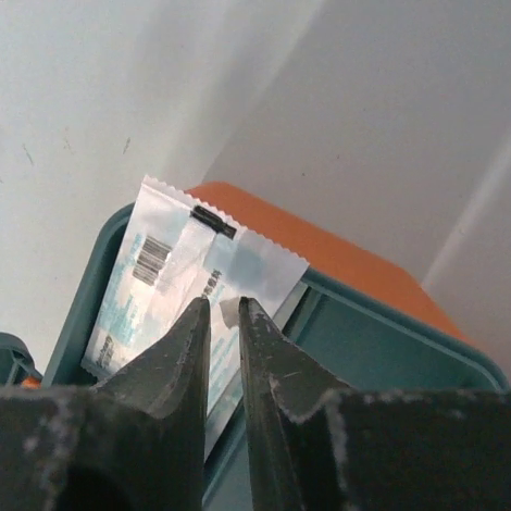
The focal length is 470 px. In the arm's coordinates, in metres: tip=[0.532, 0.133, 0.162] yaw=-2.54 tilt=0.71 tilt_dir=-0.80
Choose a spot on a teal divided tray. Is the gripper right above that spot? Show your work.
Teal divided tray: at (373, 345)
Going straight down, the gripper lands at: (259, 237)
Error right in the picture ≈ 0.053 m
Error up in the picture ≈ -0.025 m
Picture right, in the arm's axes = (cos(yaw), sin(yaw)) = (cos(-2.54), sin(-2.54)) = (-0.824, -0.566)
Picture up, in the arm's axes = (-sin(yaw), cos(yaw)) = (0.566, -0.824)
Move = error right × picture right + error up × picture up = 0.053 × (-0.824, -0.566) + (-0.025) × (0.566, -0.824) = (-0.058, -0.009) m
Goal = tip + move = (0.532, 0.133) + (-0.058, -0.009) = (0.474, 0.124) m
Length of the move = √((-0.058)² + (-0.009)²) = 0.059 m
Lined up (within 0.02 m)? 0.059 ≥ 0.02, so no
